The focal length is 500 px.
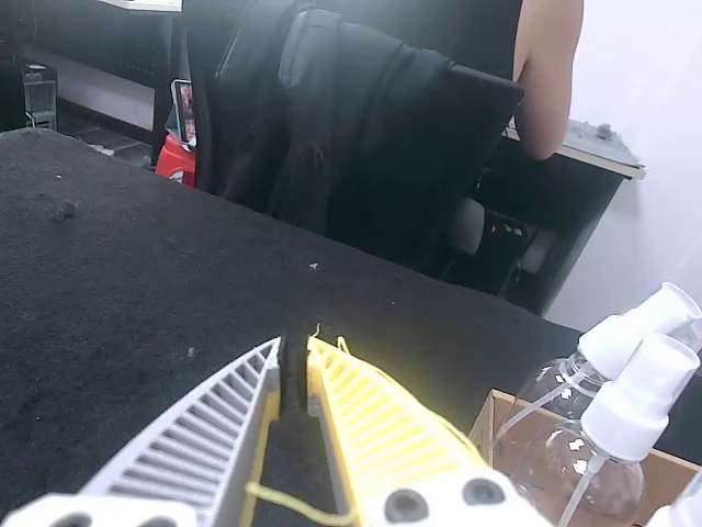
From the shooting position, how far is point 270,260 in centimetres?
49.8

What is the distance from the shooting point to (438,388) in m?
0.40

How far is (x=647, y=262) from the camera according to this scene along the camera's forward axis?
4.586 feet

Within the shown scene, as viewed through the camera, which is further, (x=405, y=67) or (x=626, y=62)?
(x=626, y=62)

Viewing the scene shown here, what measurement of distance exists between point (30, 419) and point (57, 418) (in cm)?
1.4

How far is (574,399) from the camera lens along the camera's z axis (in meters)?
0.23

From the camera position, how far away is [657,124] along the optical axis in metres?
1.33

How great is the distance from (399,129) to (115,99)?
1656 millimetres

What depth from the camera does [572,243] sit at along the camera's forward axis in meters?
1.38

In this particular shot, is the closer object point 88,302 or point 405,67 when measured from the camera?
point 88,302

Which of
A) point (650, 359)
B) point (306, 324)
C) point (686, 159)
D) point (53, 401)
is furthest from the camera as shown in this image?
point (686, 159)

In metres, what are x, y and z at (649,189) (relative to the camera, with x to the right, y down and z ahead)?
(0.854, -0.182, 1.359)

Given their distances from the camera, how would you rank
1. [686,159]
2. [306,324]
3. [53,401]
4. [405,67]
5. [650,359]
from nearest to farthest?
[650,359], [53,401], [306,324], [405,67], [686,159]

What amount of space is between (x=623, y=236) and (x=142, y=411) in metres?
1.46

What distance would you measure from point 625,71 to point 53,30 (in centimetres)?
191.1

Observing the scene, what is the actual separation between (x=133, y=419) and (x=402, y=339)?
0.761 ft

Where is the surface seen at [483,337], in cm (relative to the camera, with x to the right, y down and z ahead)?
(14.2, 7.9, 48.0)

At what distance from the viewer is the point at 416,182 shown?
679 millimetres

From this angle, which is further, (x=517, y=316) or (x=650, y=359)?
(x=517, y=316)

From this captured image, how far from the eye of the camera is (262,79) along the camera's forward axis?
675mm

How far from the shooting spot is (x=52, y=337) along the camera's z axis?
34.5 cm

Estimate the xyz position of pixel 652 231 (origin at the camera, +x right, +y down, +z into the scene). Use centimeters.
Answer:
(86.8, -6.9, 137.3)

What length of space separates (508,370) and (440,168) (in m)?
0.31
